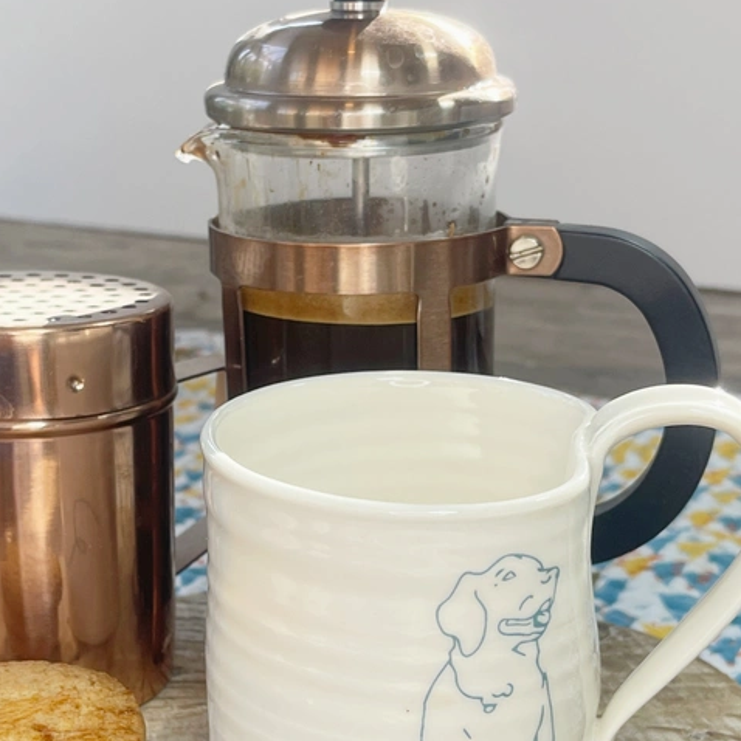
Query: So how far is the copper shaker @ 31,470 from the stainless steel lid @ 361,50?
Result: about 0.131 m
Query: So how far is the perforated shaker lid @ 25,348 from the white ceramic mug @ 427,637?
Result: about 0.134 m
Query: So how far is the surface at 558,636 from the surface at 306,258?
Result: about 0.135 m
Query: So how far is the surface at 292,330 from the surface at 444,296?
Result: about 0.041 m
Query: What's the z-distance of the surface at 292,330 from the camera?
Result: about 0.570 m
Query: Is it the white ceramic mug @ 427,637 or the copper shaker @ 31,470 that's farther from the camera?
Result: the copper shaker
